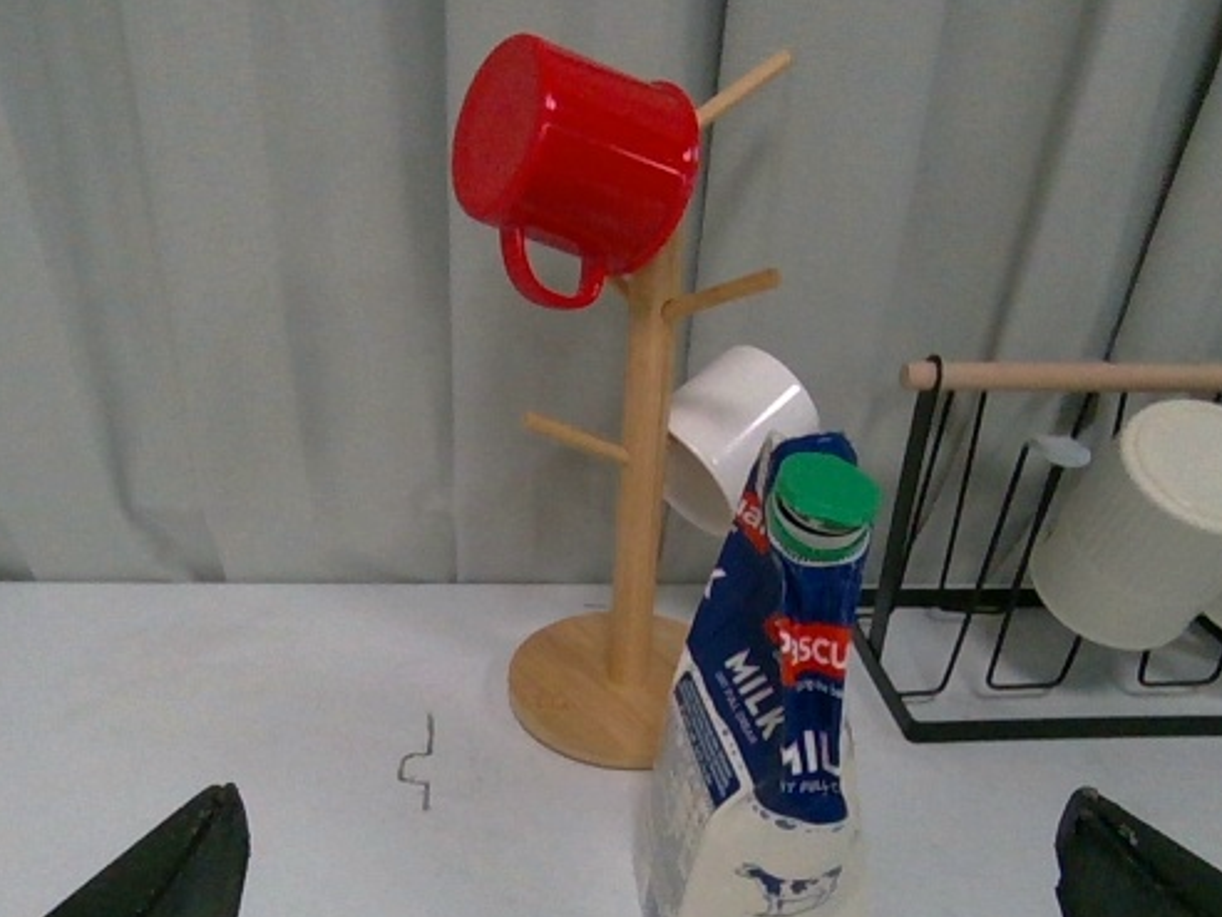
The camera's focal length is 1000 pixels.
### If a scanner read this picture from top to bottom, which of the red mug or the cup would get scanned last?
the cup

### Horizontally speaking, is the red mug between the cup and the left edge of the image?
yes

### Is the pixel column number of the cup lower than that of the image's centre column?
no

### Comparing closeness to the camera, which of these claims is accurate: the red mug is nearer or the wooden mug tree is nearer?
the red mug is nearer

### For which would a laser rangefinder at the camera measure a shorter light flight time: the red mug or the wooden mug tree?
the red mug

